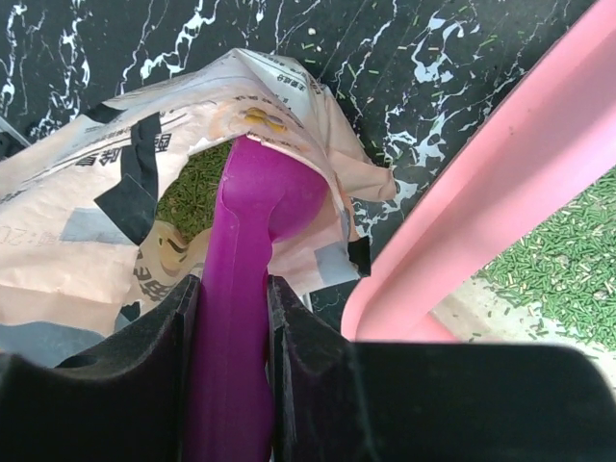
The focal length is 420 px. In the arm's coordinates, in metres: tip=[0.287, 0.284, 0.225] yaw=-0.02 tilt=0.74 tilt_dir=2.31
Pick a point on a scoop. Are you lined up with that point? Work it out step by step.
Scoop: at (273, 190)
Spot straight below the gripper: (288, 246)
Gap right in the picture ≈ -0.001 m
Gap up in the picture ≈ 0.028 m
Picture right, in the arm's axes = (cos(yaw), sin(yaw)) = (cos(-0.02), sin(-0.02)) = (1.000, -0.020)
Picture up, in the arm's axes = (-sin(yaw), cos(yaw)) = (0.020, 1.000)
Move = gap right × picture right + gap up × picture up = -0.001 × (1.000, -0.020) + 0.028 × (0.020, 1.000) = (0.000, 0.028) m
New position = tip + move = (0.287, 0.284) + (0.000, 0.028) = (0.287, 0.312) m
Length of the move = √(0.000² + 0.028²) = 0.028 m
Lined up (within 0.02 m)? 0.028 ≥ 0.02, so no
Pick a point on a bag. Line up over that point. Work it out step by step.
Bag: at (64, 254)
Spot straight below the gripper: (288, 246)
Gap right in the picture ≈ -0.061 m
Gap up in the picture ≈ 0.007 m
Picture right, in the arm's axes = (cos(yaw), sin(yaw)) = (cos(-0.02), sin(-0.02)) = (1.000, -0.020)
Picture up, in the arm's axes = (-sin(yaw), cos(yaw)) = (0.020, 1.000)
Move = gap right × picture right + gap up × picture up = -0.061 × (1.000, -0.020) + 0.007 × (0.020, 1.000) = (-0.061, 0.008) m
New position = tip + move = (0.287, 0.284) + (-0.061, 0.008) = (0.226, 0.292) m
Length of the move = √((-0.061)² + 0.008²) = 0.062 m
Lined up before the move (within 0.02 m)? 0.062 ≥ 0.02, so no
